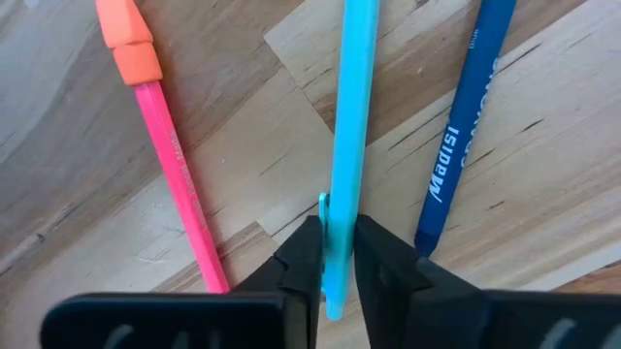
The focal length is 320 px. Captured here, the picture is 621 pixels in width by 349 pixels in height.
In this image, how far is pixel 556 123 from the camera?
3.56 inches

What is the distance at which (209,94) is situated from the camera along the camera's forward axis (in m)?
0.092

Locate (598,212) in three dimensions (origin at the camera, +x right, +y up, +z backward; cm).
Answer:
(9.2, -1.1, -10.0)

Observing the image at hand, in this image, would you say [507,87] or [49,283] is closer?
[507,87]

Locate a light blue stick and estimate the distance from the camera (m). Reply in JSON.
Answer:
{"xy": [350, 115], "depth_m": 0.087}

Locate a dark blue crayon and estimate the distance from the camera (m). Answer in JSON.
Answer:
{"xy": [461, 136], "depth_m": 0.088}

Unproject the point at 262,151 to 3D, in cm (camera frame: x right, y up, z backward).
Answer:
(-1.6, 0.8, -9.8)

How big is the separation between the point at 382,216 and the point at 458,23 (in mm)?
60

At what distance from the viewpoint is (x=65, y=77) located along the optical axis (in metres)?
0.092

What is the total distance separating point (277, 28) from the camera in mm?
84

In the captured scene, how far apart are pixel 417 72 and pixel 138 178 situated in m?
0.093

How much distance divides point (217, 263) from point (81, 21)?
0.084 metres

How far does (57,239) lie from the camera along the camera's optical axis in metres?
0.115

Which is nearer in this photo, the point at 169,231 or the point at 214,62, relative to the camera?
the point at 214,62

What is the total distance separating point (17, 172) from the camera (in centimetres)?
10.4

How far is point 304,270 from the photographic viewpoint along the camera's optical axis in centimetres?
6.8

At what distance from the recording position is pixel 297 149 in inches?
3.83

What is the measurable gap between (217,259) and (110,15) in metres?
0.080

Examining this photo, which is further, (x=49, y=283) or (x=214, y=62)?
(x=49, y=283)
